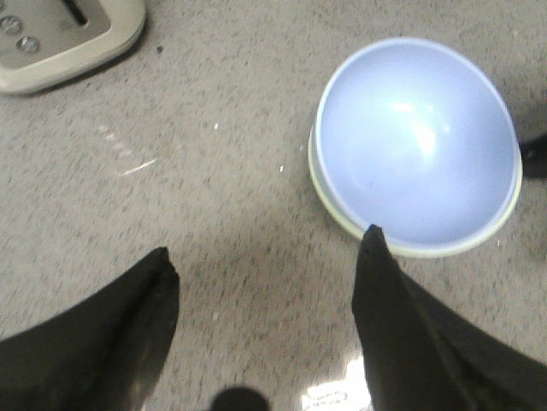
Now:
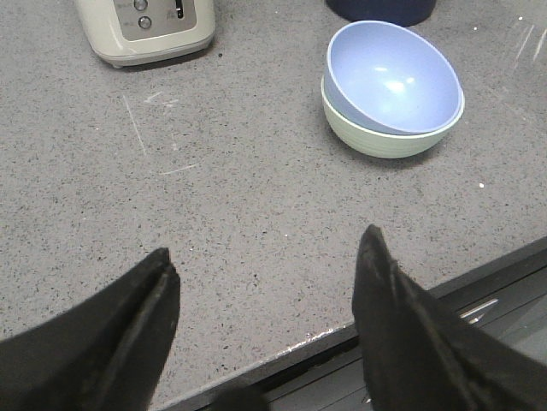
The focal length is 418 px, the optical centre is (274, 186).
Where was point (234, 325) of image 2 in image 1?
out of view
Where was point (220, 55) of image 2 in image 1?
[159, 49]
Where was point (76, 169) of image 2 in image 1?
out of view
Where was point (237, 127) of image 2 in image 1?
[195, 190]
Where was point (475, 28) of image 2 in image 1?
out of view
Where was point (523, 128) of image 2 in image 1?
out of view
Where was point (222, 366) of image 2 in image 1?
out of view
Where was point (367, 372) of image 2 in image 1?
on the gripper
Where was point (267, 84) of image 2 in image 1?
[231, 102]
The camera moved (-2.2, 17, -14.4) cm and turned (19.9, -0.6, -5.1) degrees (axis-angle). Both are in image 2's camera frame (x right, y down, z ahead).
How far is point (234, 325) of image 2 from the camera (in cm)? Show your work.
Same point in image 1: out of view, so can't triangulate
Estimated depth ≈ 31.1 cm
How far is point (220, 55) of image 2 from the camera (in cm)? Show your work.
Same point in image 1: (159, 49)
Lens distortion: small
Corrected for the turn = (159, 49) rotated by (-19.9, 0.6, 5.1) degrees = (175, 190)
Parallax in y = 190 − 55 = 135 px
Pixels from centre = 190 − 186 = 4 px
Depth = (focal length × move down − pixels from centre × move ahead) ÷ parallax = (418 × 17 − 4 × (-14.4)) ÷ 135 = (7106 − (-57.6)) ÷ 135 = 7163.6 ÷ 135 = 53.1 cm
